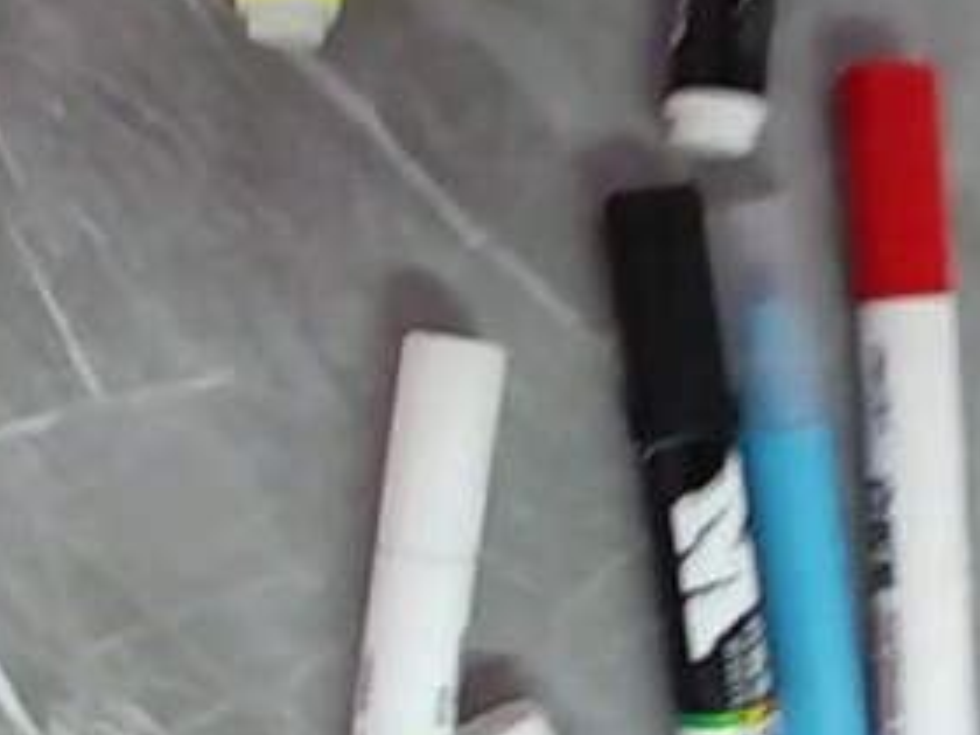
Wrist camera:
If the red cap located at (894, 176) and the black cap located at (663, 316) swapped places, which way would the red cap located at (894, 176) have to move across the image, left or right?
a: left
b: right
a
Would cropping away the left half of this picture keep the black cap located at (663, 316) in view?
a: no
b: yes
b
For a person standing where the camera is and facing the same way, which hand, left or right, is farther from the red cap located at (894, 176)?
a: right
b: left
b
If the photo were read like a map with north at the top, which of the black cap located at (663, 316) or the red cap located at (894, 176) would be further south?
a: the black cap
b: the red cap
a
